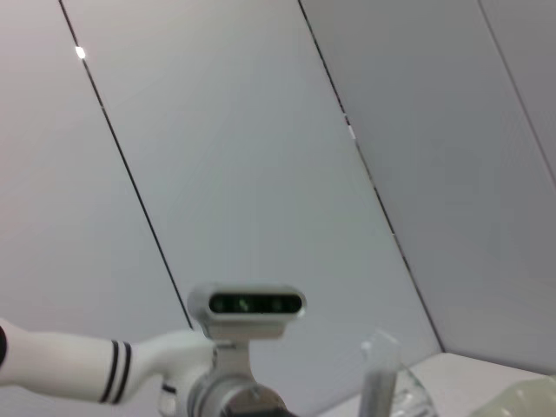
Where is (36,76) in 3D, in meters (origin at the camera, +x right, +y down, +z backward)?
(-0.389, -0.210, -0.834)

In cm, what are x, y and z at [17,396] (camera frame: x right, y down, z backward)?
(-39.4, 27.7, -78.5)

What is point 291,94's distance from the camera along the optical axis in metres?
0.94

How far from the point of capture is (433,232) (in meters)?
0.85

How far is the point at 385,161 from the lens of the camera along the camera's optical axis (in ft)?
2.96

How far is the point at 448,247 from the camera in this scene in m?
0.83

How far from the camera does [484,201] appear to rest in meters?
0.71

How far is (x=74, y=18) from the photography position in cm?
85.9

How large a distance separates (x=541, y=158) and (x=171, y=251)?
22.05 inches

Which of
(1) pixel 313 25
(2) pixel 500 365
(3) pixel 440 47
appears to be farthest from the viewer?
(1) pixel 313 25

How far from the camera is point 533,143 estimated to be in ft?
1.97

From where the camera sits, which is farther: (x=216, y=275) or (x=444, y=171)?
(x=216, y=275)

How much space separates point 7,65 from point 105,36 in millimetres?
157

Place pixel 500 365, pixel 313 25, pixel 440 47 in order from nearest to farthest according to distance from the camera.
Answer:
pixel 440 47
pixel 500 365
pixel 313 25

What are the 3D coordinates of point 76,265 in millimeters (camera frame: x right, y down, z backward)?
(-324, 87, -826)

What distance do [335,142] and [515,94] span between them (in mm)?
394

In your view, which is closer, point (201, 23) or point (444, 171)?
point (444, 171)

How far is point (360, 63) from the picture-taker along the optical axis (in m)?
0.87

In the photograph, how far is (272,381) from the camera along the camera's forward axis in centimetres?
89.2

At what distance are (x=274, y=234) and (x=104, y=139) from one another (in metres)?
0.32

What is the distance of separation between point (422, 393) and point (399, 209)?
451mm

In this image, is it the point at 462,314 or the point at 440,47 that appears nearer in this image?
the point at 440,47

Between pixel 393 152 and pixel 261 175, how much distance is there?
0.751ft
